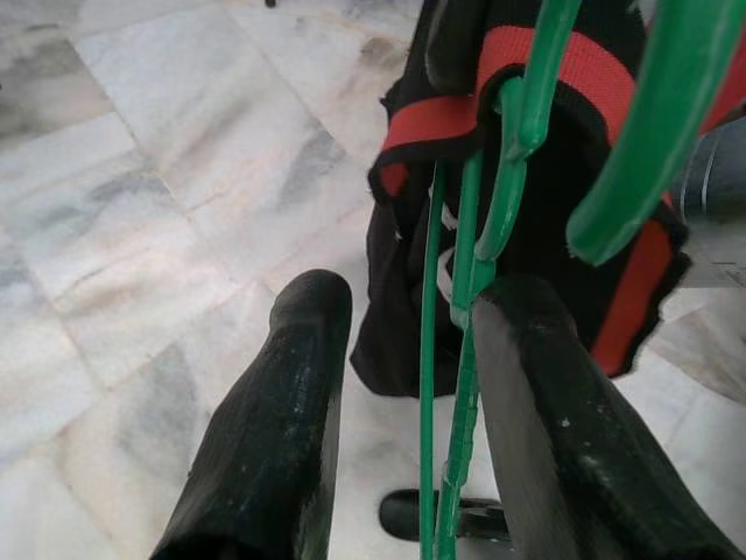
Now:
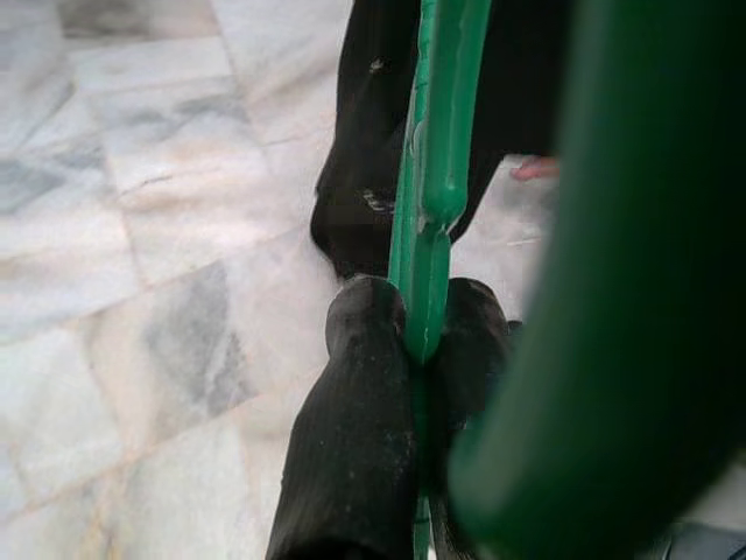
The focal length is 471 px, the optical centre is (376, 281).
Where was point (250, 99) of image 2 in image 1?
[161, 168]
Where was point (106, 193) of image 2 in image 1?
[38, 304]
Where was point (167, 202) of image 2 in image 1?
[104, 297]
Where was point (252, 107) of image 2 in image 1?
[166, 176]
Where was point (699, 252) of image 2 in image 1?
moved
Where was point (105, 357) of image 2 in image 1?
[82, 475]
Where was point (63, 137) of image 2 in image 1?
out of view
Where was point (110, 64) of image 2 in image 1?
[7, 170]
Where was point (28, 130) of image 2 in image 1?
out of view
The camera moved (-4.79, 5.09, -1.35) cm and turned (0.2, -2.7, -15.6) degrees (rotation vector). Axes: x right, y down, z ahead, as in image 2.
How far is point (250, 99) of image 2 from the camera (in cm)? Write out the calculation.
Match in image 1: (161, 168)
Lens distortion: small
With the camera's turn undone = (161, 168) rotated by (-0.2, 2.7, 15.6) degrees = (224, 122)
Parallax in x = 224 - 250 = -26 px
Pixels from centre = 224 - 376 = -152 px
Depth = (focal length × move right - pixels from centre × move ahead) / parallax = (471 × (-4.79) - (-152) × (-1.35)) / (-26) = (-2256.09 - 205.2) / (-26) = -2461.29 / (-26) = 94.7 cm
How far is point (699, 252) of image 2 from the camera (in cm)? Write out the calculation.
Match in image 1: it moved, so can't triangulate
Depth ≈ 7.3 cm
